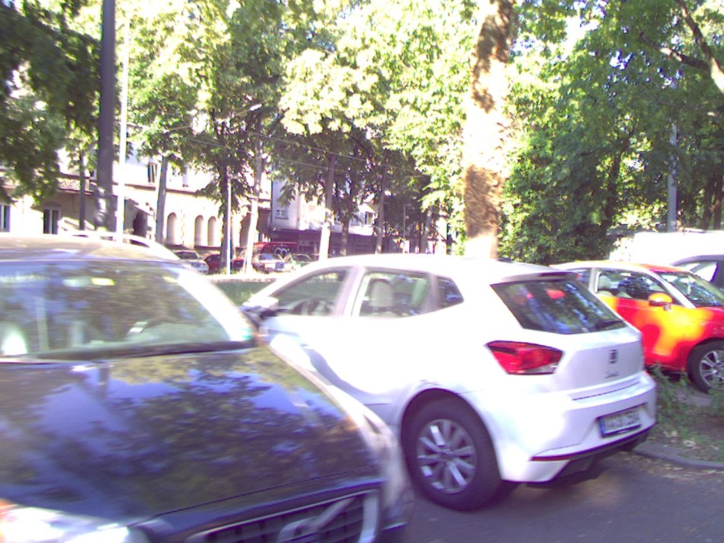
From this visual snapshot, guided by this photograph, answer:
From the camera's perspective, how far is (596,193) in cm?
2426

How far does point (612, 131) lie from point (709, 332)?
17337 mm

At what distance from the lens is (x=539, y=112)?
94.4 feet

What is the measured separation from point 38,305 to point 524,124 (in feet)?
97.9

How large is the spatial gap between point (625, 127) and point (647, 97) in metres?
1.12

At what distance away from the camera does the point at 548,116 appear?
2871cm

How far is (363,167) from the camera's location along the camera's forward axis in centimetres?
4413

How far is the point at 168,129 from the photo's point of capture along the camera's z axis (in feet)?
91.5

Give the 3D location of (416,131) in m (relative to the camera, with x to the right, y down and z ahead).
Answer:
(2.30, -5.76, 29.53)

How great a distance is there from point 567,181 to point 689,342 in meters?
20.2

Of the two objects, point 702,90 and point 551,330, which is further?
point 702,90

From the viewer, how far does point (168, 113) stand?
2761 cm

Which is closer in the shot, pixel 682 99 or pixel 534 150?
pixel 682 99

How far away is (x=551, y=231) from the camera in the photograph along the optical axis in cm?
2943

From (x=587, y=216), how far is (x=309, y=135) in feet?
48.0

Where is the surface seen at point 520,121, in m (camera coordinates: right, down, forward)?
(6.55, -5.99, 29.08)

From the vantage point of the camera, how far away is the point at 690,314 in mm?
8926

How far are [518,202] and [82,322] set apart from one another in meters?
28.5

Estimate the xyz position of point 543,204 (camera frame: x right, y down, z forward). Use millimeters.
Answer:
(7201, -2598, 28152)

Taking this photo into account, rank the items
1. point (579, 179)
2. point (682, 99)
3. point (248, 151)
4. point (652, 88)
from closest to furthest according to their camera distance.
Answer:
point (682, 99), point (652, 88), point (579, 179), point (248, 151)

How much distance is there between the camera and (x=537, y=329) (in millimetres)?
3990

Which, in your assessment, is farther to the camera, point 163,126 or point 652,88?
point 163,126

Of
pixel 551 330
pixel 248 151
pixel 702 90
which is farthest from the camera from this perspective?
pixel 248 151
